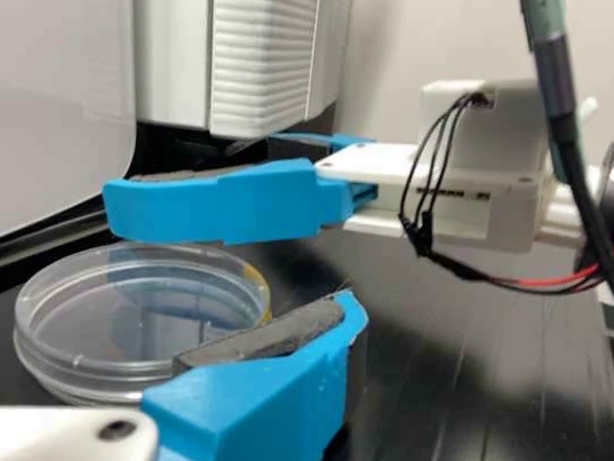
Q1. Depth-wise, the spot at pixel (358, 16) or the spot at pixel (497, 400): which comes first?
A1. the spot at pixel (497, 400)

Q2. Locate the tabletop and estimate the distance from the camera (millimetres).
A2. (485, 373), 202 mm

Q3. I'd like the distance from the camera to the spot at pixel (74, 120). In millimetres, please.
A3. 295 mm

